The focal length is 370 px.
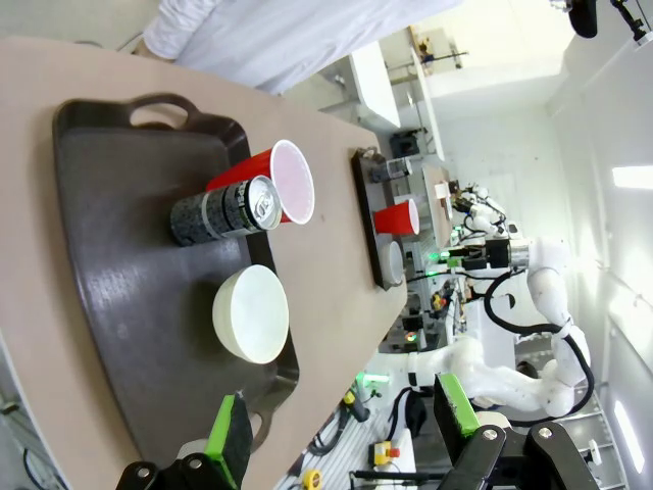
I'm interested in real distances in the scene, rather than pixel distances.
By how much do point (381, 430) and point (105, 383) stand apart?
1123mm

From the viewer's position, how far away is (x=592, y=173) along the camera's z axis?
3.069 m

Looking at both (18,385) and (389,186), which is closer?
(18,385)

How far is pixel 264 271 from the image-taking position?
0.426 m

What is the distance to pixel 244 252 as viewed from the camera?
495mm

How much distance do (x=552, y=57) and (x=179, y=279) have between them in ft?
14.051

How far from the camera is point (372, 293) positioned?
901 mm

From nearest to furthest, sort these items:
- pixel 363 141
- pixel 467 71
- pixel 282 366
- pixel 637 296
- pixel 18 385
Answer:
pixel 18 385, pixel 282 366, pixel 363 141, pixel 637 296, pixel 467 71

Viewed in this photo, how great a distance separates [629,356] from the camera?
243.4 cm

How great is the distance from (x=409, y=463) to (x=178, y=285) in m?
1.241

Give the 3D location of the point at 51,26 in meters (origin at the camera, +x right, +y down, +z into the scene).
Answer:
(-0.904, -0.768, 0.840)

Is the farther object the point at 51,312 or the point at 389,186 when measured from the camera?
the point at 389,186

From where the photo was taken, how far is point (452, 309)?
9.012 feet

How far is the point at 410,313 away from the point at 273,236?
7.446 feet

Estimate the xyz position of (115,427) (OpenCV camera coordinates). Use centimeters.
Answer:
(-19.4, 16.7, 29.1)

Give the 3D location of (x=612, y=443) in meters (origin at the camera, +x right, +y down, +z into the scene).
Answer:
(2.714, 1.756, 2.287)

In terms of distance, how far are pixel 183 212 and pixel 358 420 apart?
2.819 ft

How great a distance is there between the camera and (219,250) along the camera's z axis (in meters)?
0.455

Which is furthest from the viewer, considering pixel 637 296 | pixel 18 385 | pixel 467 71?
pixel 467 71

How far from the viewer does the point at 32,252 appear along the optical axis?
0.803 ft

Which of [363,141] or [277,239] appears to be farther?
[363,141]

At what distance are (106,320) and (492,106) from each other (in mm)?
4872

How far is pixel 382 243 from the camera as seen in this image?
967 mm
